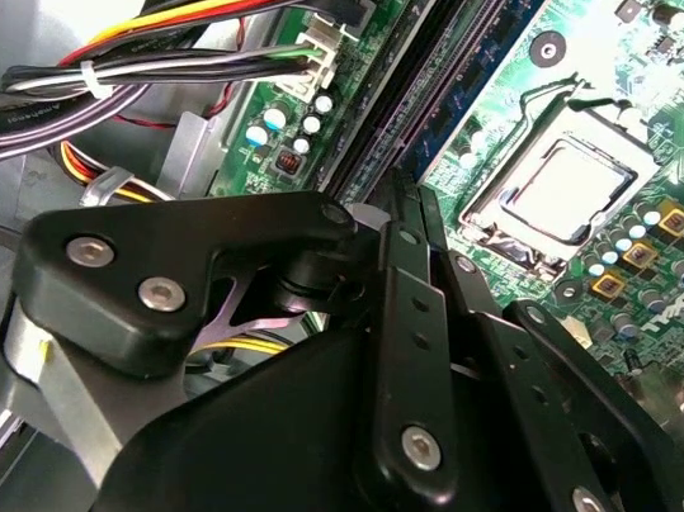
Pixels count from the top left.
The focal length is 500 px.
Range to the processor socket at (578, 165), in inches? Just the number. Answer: 7.3
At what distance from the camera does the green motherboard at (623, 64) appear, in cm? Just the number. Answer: 16.8
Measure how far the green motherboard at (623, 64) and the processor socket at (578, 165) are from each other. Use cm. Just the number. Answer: 3.7
